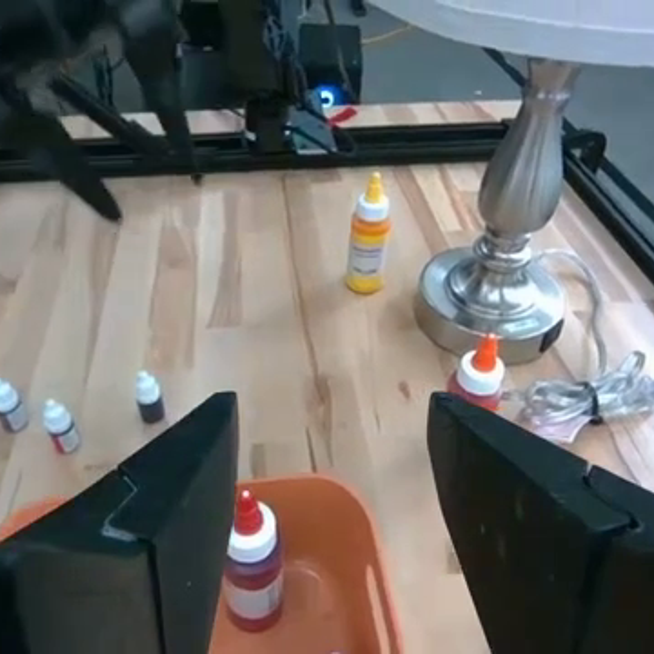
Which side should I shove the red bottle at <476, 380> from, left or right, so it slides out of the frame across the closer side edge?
left

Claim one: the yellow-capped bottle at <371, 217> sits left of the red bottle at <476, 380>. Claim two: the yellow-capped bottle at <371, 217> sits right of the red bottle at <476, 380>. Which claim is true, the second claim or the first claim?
the first claim

